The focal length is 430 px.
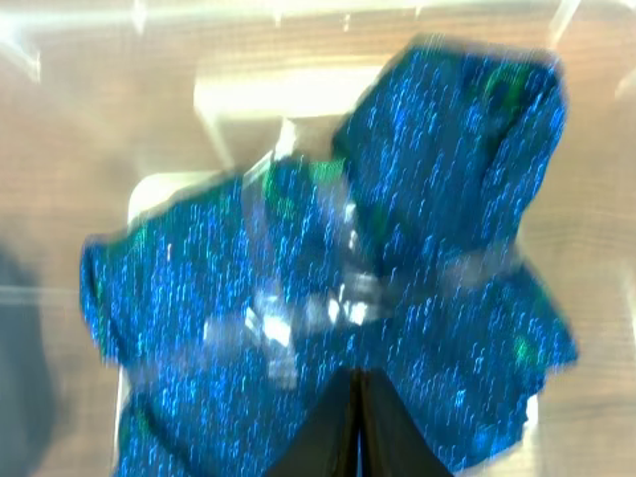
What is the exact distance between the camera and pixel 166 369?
20.6 centimetres

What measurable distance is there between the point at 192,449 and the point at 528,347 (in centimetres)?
15.5

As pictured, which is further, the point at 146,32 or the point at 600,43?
the point at 146,32

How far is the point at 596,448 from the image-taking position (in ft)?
0.728

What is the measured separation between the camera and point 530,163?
17.2 cm

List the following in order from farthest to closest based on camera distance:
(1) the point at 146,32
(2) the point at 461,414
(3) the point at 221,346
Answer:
(1) the point at 146,32, (3) the point at 221,346, (2) the point at 461,414

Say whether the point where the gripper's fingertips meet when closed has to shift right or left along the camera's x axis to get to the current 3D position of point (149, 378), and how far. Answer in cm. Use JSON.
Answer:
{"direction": "left", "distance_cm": 8.7}

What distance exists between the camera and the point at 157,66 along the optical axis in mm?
316

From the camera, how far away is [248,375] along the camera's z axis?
19.4 cm

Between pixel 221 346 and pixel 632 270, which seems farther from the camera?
pixel 632 270

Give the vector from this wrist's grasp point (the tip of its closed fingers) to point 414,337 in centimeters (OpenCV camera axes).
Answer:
(3.2, 0.7, 8.3)

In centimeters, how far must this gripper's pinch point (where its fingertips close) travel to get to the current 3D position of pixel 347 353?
9.0

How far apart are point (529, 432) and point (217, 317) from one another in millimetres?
180

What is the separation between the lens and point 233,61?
0.310 meters

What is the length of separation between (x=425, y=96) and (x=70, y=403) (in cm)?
25.9

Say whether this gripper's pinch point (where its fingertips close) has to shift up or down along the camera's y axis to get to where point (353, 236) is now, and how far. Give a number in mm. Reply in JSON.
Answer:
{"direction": "up", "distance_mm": 35}

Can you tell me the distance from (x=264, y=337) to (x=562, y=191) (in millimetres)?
204

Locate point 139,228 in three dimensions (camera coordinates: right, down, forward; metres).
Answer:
(-0.089, -0.005, 0.224)

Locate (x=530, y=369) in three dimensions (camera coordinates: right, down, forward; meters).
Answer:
(0.091, 0.056, 0.176)

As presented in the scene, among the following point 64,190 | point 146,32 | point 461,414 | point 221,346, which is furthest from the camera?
point 146,32

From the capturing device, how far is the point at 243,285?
0.198m

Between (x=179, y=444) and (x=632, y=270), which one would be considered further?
(x=632, y=270)

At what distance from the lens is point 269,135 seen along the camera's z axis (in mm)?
291

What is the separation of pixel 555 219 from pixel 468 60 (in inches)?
5.55

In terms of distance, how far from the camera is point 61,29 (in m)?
0.333

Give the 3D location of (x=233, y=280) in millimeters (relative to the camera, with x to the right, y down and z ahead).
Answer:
(-37, 19, 199)

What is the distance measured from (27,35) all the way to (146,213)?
17.7 centimetres
